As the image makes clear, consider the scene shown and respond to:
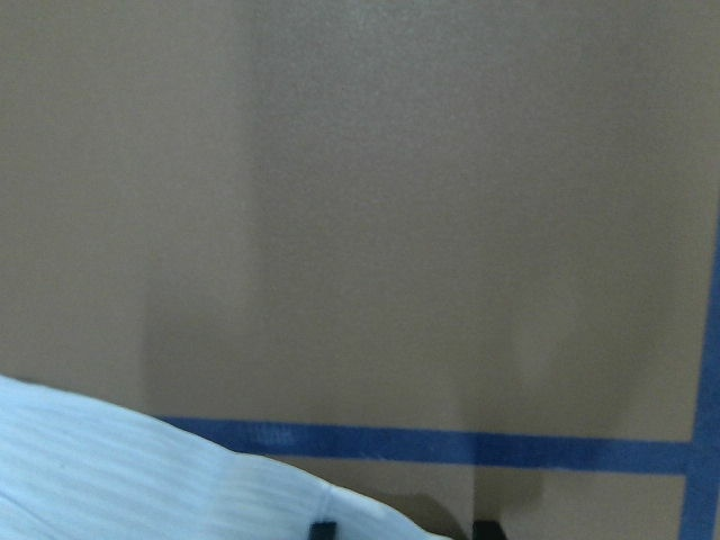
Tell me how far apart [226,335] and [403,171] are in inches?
2.66

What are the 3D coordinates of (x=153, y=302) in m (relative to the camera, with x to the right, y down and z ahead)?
(-0.059, 0.010, 0.147)

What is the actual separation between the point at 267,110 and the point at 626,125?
9.7cm

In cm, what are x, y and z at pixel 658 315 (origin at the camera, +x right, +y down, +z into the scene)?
(8.2, 1.3, 14.4)

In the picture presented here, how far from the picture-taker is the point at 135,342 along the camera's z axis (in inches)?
5.82

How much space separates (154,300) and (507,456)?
0.360 feet

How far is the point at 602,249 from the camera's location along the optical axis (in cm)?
14.3

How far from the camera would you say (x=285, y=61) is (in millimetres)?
140

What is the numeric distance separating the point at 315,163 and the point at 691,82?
10.3 cm

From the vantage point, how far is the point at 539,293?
14.4 cm

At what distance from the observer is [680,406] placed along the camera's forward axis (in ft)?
0.480

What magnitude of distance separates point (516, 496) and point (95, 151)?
0.154 meters

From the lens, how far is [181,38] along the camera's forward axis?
0.140m

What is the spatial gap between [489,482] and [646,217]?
0.282 ft

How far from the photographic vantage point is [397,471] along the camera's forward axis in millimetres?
150

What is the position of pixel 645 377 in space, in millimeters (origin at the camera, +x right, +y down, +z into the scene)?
(80, 31, 146)

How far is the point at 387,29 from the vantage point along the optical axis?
0.454 ft

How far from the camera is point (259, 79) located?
140mm
